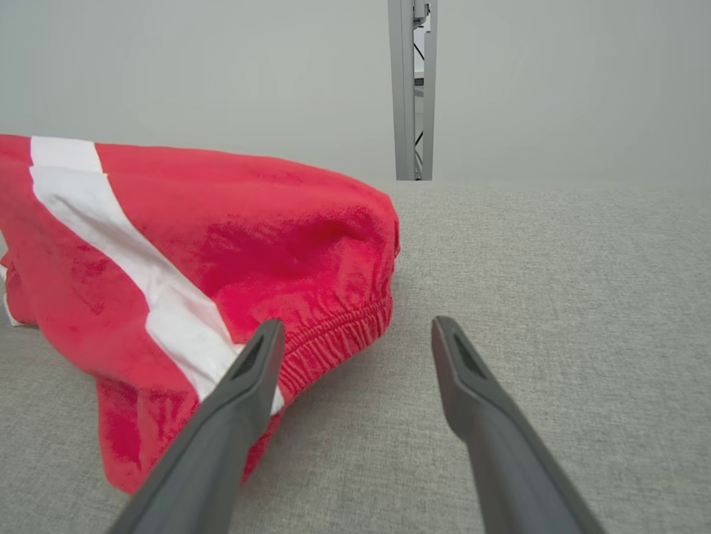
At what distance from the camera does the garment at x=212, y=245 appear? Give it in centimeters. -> In this image, the depth of the garment at x=212, y=245 is roughly 15.9 cm.
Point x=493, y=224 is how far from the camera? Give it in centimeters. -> From where the picture was taken, point x=493, y=224 is about 28.4 cm away.
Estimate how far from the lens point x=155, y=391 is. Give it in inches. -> Point x=155, y=391 lies at roughly 5.5 in from the camera.
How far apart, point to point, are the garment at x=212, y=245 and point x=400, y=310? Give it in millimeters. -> Measured in 3D, the distance from the garment at x=212, y=245 to point x=400, y=310 is 104 mm.
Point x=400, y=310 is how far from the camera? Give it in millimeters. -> Along the camera's viewing axis, point x=400, y=310 is 205 mm out.
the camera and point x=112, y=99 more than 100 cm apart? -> no
